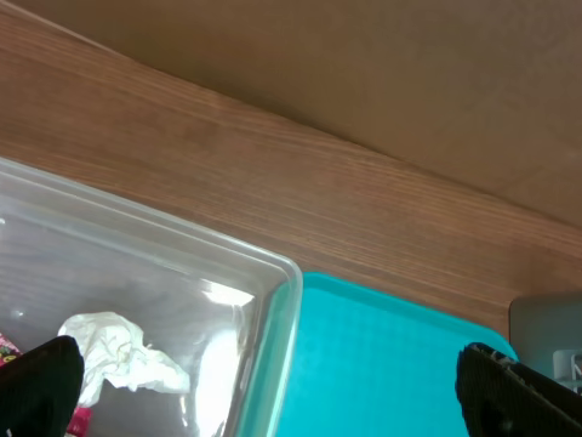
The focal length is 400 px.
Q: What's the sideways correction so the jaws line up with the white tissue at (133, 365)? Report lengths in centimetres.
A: 11.1 centimetres to the left.
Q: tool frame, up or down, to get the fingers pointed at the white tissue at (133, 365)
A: Down.
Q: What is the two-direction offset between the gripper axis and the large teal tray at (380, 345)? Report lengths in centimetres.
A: 11.8 centimetres to the right / 23.8 centimetres down.
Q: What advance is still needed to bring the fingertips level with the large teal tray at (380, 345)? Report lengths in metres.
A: 0.253 metres.
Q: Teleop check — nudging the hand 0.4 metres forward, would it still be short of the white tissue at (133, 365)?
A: Nope.
